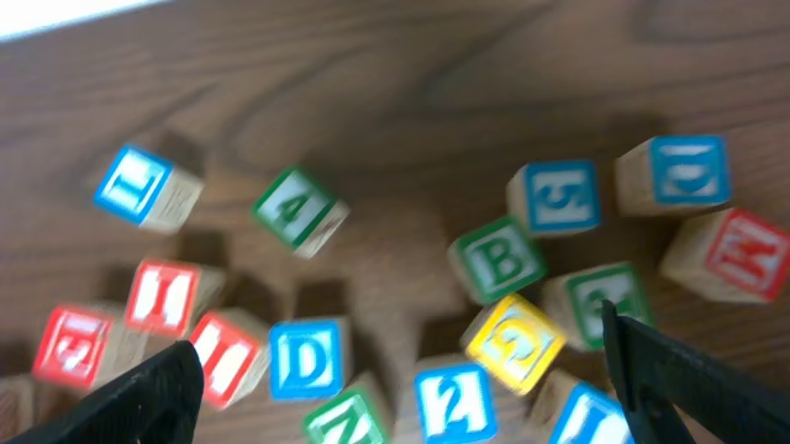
Operator: For a person standing opposite the camera and facing it, which side of the wooden cube at (725, 259) is the blue block at (309, 378) on from their point of view, left or right? Return JSON.
Robot: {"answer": "right"}
Operator: If someone who confuses left with right were asked to point at the object on the right here, which would they point at, the blue block at (309, 378) or the blue-faced cube at (149, 191)? Return JSON.
Robot: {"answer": "the blue-faced cube"}
Operator: If this photo were printed on thin paper and viewed through the back against a light, would the yellow cube at (514, 339) appear to the left or right of the wooden cube at (725, 259)? Return JSON.
Robot: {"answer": "right"}
Operator: If something were placed exactly halfway between the yellow cube at (514, 339) and the blue-faced cube at (149, 191), would it appear to the right of the yellow cube at (514, 339)? Return JSON.
Robot: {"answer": "no"}
